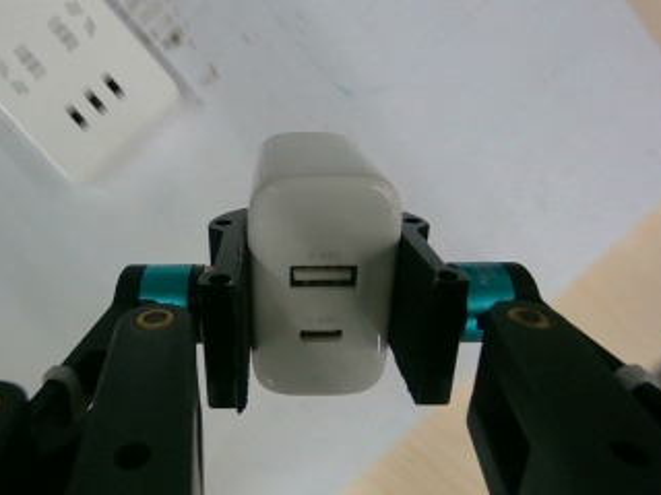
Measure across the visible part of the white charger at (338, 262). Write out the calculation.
Real size ~ 3.0 cm
Edges: (253, 262), (393, 262)
Size in the image = 393 - 253 = 140 px
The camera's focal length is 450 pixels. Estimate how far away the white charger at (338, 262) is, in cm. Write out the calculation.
Depth = focal length * real size / size in the image = 450 * 3.0 / 140 = 9.6 cm
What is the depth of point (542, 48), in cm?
31.5
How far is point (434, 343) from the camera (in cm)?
8.5
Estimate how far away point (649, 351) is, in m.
0.353
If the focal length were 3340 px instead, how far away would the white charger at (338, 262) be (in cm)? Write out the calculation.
Depth = focal length * real size / size in the image = 3340 * 3.0 / 140 = 71.6 cm
